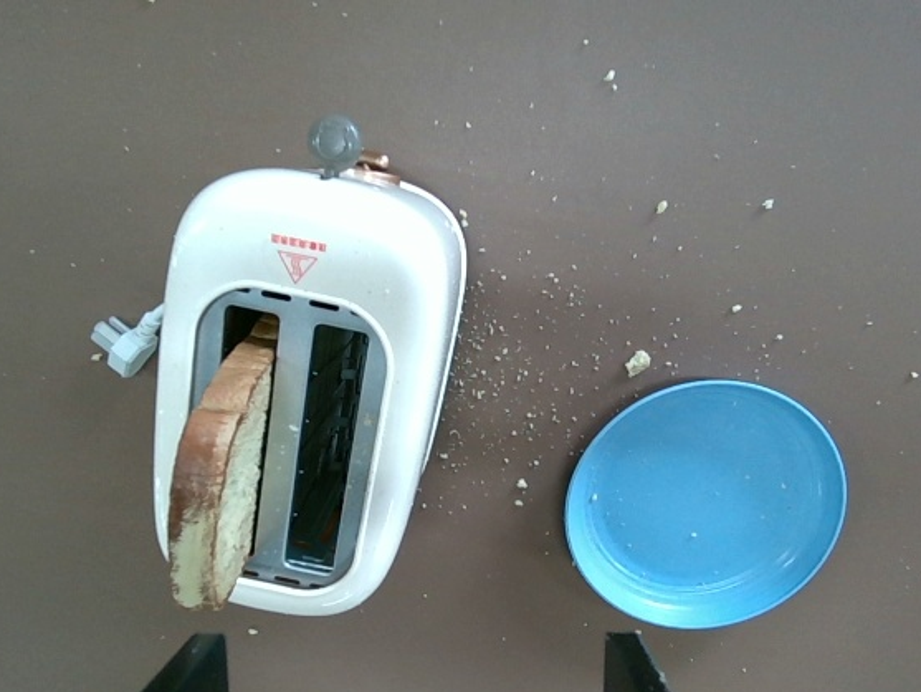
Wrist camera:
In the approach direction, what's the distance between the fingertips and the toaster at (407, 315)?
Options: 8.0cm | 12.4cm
12.4cm
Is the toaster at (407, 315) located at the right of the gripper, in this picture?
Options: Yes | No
No
